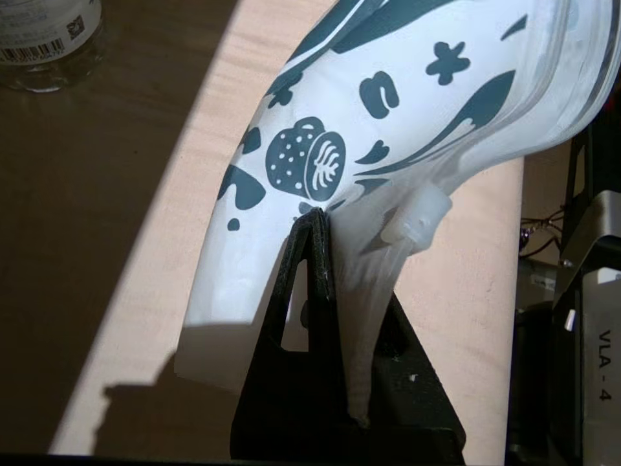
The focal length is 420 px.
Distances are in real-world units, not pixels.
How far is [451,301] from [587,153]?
36.5cm

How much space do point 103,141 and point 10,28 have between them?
5.9cm

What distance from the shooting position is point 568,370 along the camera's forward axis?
419mm

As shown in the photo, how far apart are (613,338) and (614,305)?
30 millimetres

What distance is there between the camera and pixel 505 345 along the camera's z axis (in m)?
0.223

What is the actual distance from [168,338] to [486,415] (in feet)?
0.512

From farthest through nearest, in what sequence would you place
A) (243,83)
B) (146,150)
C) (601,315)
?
(601,315)
(243,83)
(146,150)

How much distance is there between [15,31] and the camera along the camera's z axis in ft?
0.559

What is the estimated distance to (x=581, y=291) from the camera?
434mm

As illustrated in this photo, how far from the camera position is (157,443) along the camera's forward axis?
6.71 inches

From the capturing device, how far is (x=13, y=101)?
207 mm

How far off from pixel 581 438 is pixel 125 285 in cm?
41.1

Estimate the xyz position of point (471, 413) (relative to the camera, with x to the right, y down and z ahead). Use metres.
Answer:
(0.077, 0.087, 0.203)

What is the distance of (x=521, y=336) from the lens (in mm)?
523

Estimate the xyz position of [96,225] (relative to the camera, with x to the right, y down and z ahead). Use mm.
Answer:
(-102, -4, 195)

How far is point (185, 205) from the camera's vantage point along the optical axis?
207mm

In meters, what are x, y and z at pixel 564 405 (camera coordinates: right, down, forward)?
(0.244, 0.166, 0.411)

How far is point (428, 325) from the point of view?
21.3 cm

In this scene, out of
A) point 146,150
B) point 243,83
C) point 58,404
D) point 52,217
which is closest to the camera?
point 58,404

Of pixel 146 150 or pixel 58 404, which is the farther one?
pixel 146 150

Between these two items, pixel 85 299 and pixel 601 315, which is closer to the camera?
pixel 85 299

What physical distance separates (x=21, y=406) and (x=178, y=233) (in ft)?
0.317

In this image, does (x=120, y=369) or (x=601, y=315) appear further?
(x=601, y=315)
